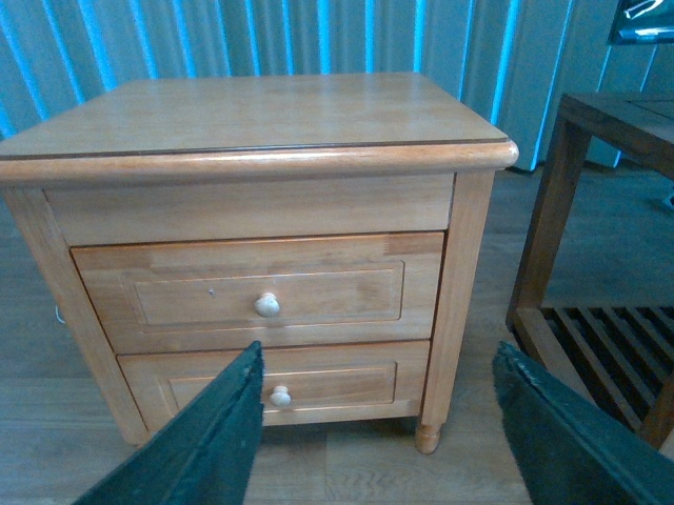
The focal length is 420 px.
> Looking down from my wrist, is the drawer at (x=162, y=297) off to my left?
Yes.
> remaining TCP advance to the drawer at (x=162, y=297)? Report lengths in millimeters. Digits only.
282
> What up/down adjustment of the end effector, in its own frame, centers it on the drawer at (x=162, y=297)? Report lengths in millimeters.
down 186
